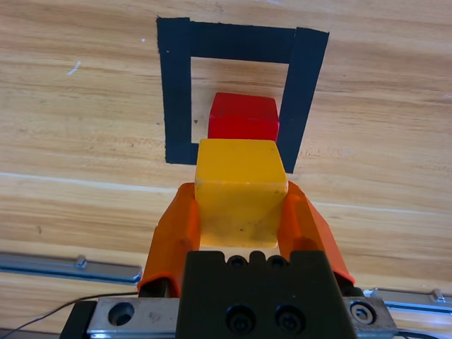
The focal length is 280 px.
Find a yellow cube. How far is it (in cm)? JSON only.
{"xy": [241, 179], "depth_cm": 12.4}
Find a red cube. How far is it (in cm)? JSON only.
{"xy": [239, 116], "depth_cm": 15.5}
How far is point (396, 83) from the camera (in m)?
0.176
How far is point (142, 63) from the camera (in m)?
0.178
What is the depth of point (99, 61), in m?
0.179
